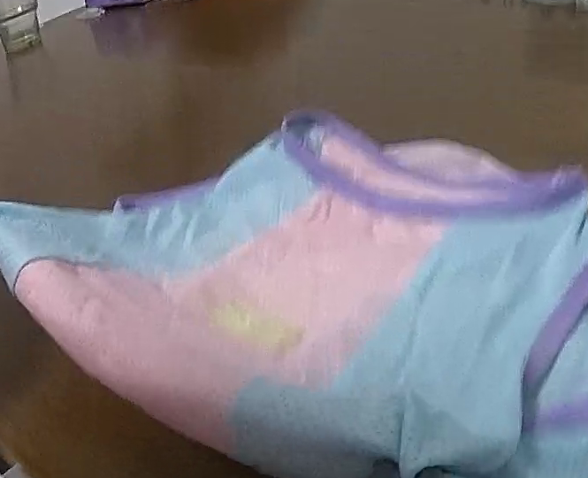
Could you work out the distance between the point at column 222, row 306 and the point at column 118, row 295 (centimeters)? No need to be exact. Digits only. 5
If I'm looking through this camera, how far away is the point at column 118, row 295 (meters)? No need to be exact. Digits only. 0.25
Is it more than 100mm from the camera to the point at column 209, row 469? Yes.
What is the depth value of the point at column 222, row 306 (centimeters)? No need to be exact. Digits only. 27
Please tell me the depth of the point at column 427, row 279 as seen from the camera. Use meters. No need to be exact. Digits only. 0.26
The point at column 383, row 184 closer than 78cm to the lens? Yes.
